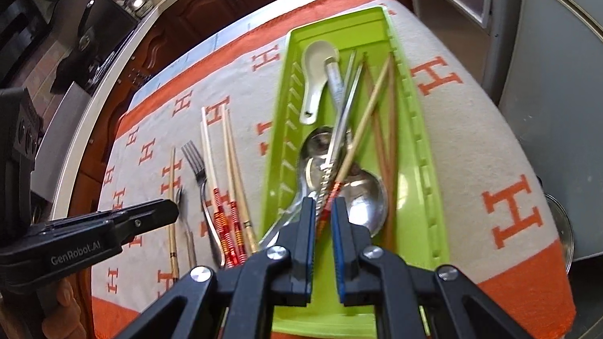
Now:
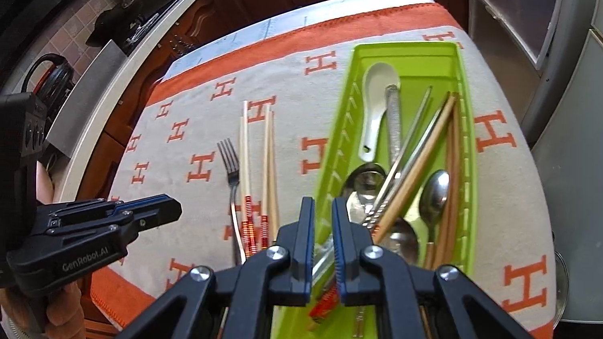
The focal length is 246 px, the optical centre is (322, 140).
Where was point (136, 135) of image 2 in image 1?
[110, 168]
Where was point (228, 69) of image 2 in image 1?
[184, 86]
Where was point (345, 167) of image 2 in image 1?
[299, 137]
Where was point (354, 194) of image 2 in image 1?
[312, 160]
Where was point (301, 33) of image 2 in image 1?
[246, 38]
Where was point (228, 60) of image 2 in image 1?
[183, 78]
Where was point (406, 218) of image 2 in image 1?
[362, 167]
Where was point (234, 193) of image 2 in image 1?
[204, 190]
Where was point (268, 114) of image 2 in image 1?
[224, 113]
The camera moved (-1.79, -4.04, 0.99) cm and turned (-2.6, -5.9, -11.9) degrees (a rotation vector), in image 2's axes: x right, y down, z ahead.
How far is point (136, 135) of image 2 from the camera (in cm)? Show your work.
In image 1: (110, 168)
Lens distortion: too large to triangulate
Depth ≈ 43.6 cm
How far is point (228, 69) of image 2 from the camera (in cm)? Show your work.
In image 1: (184, 86)
Lens distortion: too large to triangulate
Depth ≈ 41.9 cm
